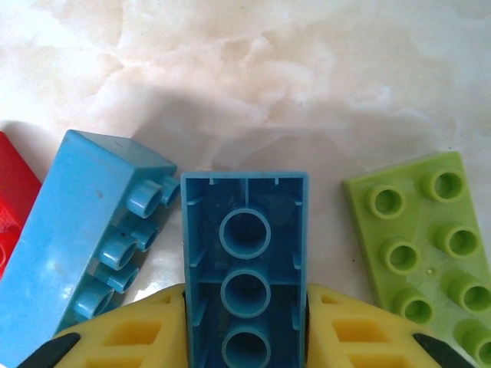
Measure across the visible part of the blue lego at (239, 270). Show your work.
Real size: about 3.1 cm
Opposite edges: (186, 270), (305, 270)
Size in pixels = 305 - 186 = 119 px
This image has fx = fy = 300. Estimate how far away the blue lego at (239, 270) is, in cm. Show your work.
Depth = focal length * real size / size in pixels = 300 * 3.1 / 119 = 7.8 cm
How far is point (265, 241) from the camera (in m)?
0.077
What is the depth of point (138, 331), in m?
0.070
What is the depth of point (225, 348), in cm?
8.0
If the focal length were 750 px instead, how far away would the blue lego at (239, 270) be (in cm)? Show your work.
Depth = focal length * real size / size in pixels = 750 * 3.1 / 119 = 19.5 cm
